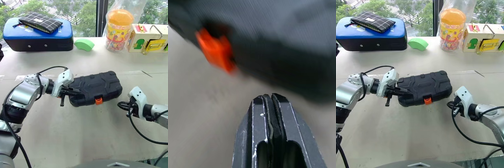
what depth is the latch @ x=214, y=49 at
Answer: The camera is 113 mm from the latch @ x=214, y=49.
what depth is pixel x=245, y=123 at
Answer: The camera is 66 mm from pixel x=245, y=123.
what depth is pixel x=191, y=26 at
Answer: The camera is 122 mm from pixel x=191, y=26.
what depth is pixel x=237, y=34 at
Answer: The camera is 94 mm from pixel x=237, y=34.
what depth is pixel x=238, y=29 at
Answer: The camera is 93 mm from pixel x=238, y=29.
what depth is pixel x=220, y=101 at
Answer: The camera is 157 mm from pixel x=220, y=101.
